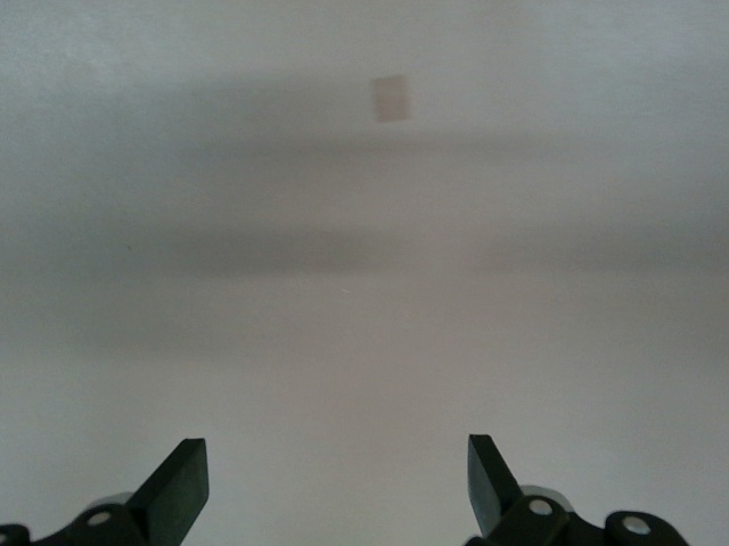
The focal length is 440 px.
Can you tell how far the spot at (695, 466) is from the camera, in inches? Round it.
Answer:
17
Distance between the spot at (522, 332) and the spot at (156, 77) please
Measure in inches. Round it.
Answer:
14
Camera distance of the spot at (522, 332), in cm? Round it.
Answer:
38
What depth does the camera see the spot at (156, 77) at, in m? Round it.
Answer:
0.31
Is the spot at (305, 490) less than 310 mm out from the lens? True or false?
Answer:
false
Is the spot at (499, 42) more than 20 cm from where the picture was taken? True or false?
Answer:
true
